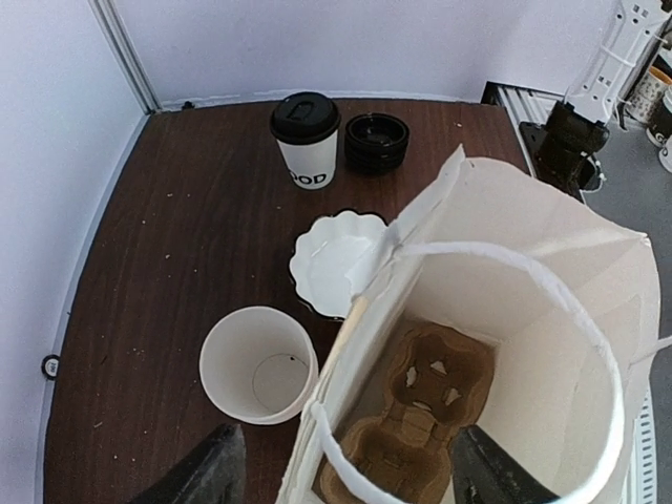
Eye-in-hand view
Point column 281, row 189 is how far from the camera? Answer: roughly 49.7 centimeters
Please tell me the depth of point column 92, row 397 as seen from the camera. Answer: roughly 36.3 centimeters
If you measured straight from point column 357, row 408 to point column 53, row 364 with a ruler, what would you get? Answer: roughly 44.9 centimeters
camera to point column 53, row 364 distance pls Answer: roughly 38.7 centimeters
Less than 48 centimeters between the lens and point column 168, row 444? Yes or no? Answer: yes
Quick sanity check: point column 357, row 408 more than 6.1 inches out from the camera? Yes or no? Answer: yes
